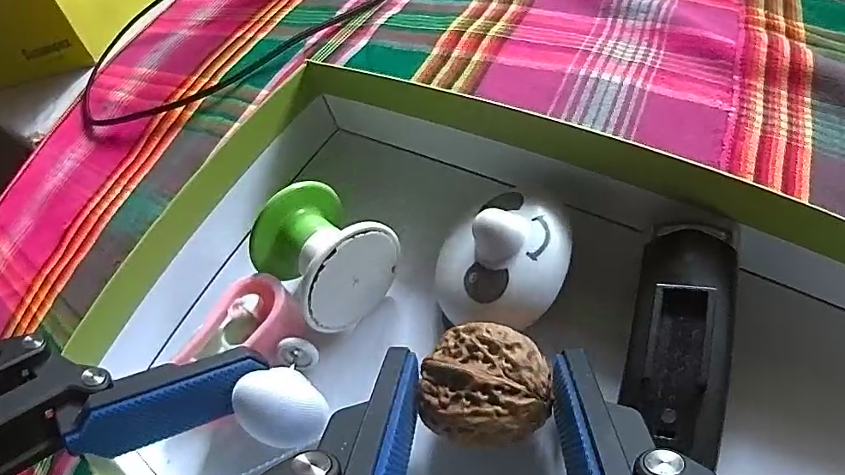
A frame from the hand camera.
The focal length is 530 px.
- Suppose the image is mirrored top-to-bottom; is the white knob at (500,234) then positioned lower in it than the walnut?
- Yes.
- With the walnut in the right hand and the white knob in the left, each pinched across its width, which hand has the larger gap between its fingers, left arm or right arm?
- Right arm.
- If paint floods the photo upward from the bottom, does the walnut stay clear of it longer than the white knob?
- No.
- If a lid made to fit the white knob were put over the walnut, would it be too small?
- Yes.
